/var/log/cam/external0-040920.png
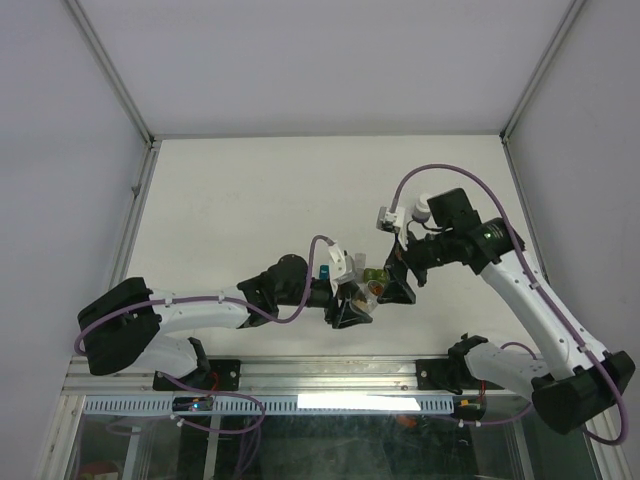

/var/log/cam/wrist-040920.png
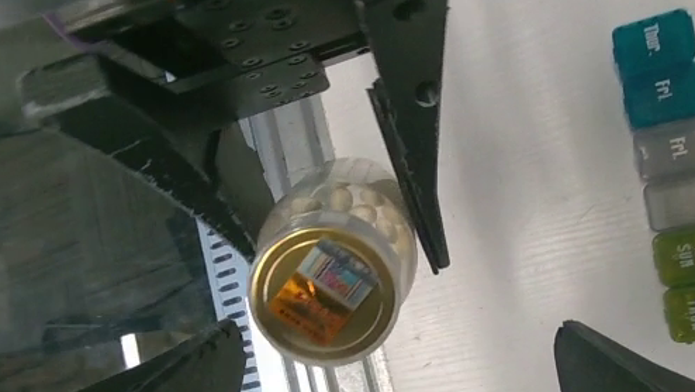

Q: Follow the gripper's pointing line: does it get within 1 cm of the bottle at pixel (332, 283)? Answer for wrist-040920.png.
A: no
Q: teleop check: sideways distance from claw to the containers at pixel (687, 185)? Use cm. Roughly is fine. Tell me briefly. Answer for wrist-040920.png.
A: Estimate: 15 cm right.
